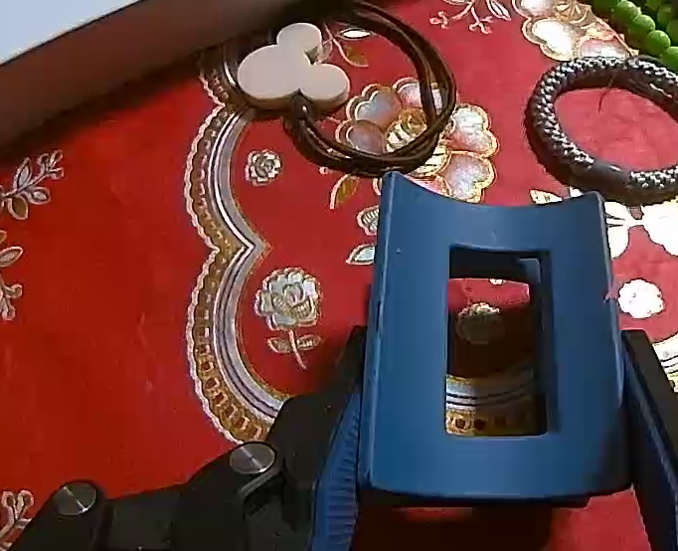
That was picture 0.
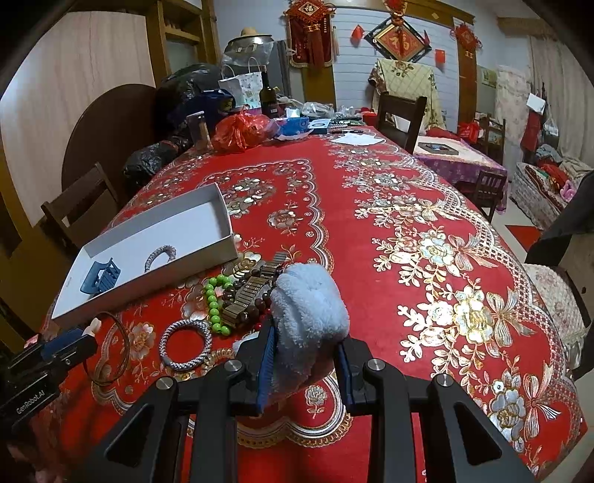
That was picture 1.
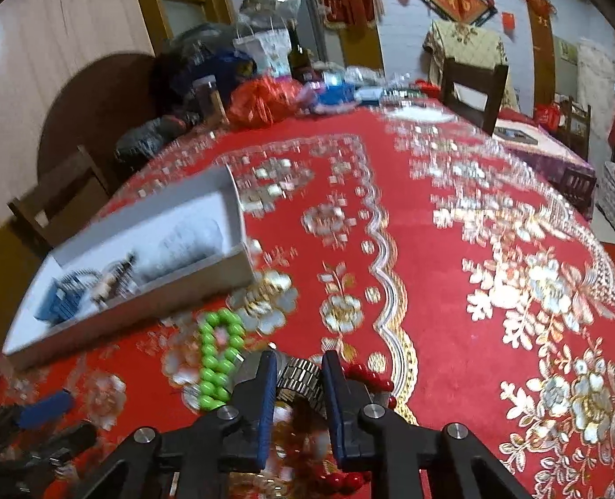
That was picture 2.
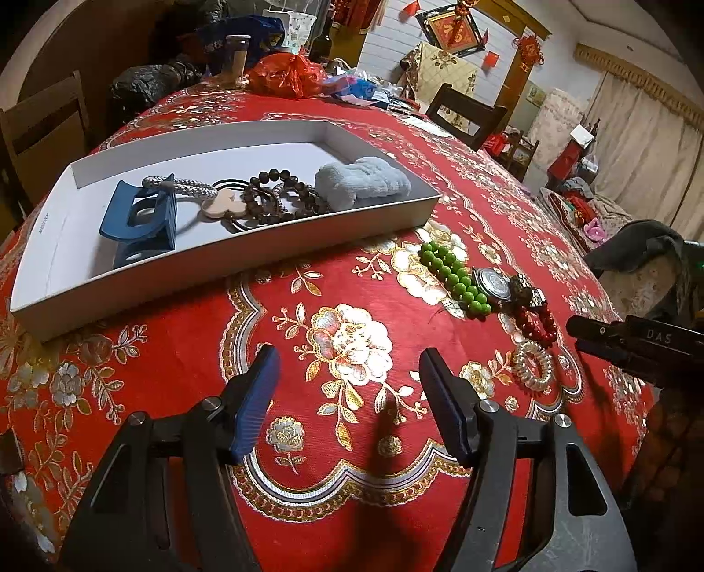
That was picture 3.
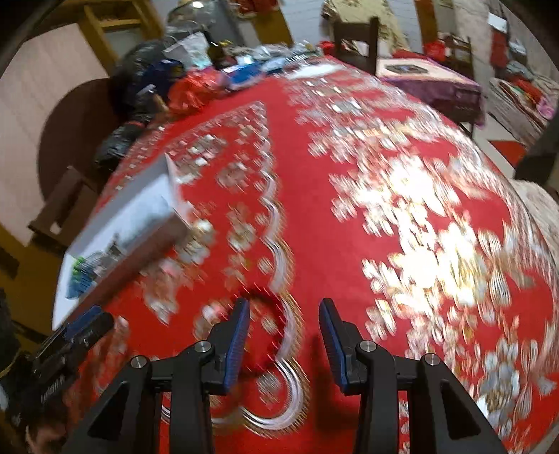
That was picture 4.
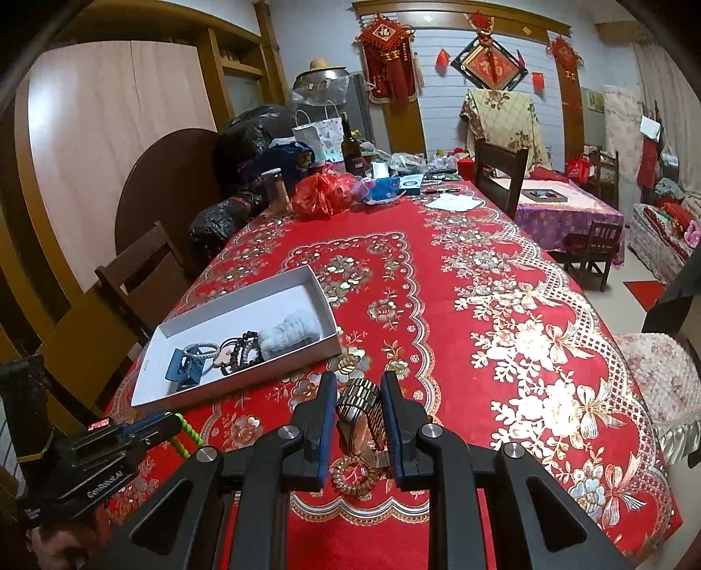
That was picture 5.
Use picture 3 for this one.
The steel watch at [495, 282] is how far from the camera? Approx. 0.202 m
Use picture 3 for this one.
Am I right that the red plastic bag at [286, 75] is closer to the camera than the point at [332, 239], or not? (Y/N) N
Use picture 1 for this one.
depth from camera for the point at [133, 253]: Approx. 0.328 m
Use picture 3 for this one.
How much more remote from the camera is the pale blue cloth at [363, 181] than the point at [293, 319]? Approx. 0.047 m
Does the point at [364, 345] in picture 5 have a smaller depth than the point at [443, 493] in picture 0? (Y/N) N
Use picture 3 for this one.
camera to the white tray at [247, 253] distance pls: Approx. 0.147 m
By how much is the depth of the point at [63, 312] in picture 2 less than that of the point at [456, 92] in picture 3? 0.605 m
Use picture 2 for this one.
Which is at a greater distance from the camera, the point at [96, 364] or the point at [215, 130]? The point at [215, 130]
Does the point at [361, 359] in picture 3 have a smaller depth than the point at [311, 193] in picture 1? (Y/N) Y
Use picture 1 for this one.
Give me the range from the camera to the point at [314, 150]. Approx. 0.595 m
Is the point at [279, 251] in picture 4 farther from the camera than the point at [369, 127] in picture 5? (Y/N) N
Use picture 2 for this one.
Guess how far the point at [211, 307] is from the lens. Approx. 0.201 m
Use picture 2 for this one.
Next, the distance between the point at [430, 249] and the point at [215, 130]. Approx. 0.787 m
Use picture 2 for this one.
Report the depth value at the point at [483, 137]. Approx. 0.440 m
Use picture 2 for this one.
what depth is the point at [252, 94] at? Approx. 0.657 m
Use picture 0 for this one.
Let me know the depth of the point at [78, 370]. Approx. 0.152 m
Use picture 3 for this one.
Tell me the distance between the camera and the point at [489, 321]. Approx. 0.186 m
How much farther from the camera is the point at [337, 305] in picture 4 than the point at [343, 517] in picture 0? 0.060 m
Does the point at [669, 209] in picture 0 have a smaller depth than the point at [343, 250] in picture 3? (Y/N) Y
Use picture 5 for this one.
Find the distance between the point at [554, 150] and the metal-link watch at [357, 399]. Approx. 3.522 m
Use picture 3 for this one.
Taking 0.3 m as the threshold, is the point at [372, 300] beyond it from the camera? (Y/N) N
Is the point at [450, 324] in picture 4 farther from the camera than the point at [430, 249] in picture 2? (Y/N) N
